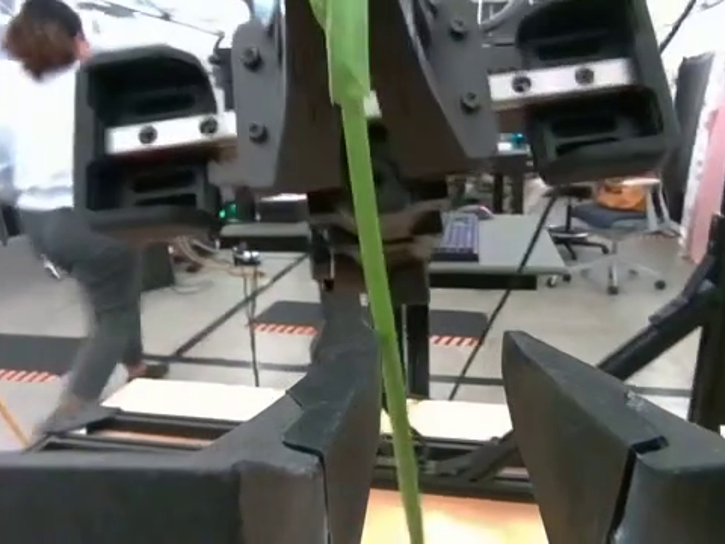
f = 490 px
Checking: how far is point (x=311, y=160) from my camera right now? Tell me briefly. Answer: About 139 mm.
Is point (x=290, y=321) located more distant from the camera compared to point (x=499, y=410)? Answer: yep
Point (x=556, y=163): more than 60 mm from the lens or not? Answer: yep
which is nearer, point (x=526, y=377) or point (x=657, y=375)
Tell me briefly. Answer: Closer: point (x=526, y=377)
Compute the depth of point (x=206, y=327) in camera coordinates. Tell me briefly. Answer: The camera is 3283 mm from point (x=206, y=327).
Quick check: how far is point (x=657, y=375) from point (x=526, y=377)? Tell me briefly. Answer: Just about 2521 mm.
